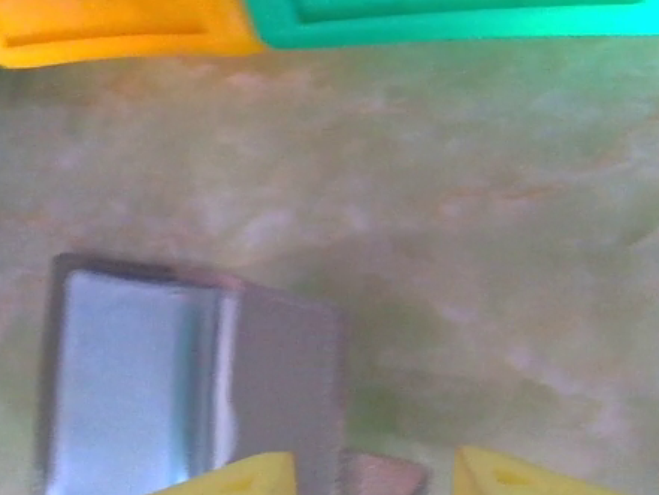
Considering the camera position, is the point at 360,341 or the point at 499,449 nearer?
the point at 499,449

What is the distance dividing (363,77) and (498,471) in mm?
148

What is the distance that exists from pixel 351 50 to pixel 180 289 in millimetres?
104

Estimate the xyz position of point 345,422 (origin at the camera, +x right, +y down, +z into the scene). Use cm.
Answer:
(0.6, 5.9, 19.7)

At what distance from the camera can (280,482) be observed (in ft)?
0.26

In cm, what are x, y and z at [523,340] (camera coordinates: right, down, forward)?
(5.9, 2.8, 17.3)

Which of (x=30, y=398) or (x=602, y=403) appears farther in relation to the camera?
(x=30, y=398)

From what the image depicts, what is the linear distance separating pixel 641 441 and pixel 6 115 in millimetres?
284

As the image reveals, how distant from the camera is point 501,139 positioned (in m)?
0.18

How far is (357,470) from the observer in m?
0.19

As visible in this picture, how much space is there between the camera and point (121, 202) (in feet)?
0.79

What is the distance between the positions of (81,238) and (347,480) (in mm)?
149

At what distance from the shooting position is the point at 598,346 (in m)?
0.16

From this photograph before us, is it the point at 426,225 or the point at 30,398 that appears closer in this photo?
the point at 426,225

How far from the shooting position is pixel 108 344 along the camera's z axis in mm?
226

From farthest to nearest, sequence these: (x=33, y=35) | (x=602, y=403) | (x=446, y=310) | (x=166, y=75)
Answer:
(x=166, y=75) > (x=33, y=35) > (x=446, y=310) > (x=602, y=403)

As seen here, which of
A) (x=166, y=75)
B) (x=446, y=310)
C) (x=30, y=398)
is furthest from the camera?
(x=30, y=398)

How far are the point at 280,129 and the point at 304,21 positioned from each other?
0.05 m

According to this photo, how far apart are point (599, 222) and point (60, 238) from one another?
0.21 m

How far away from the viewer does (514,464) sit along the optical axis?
0.270 feet

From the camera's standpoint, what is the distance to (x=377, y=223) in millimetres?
194

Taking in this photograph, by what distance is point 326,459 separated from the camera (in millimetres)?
195

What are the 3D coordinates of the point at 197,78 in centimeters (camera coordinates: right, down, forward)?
(-5.0, -6.5, 22.6)
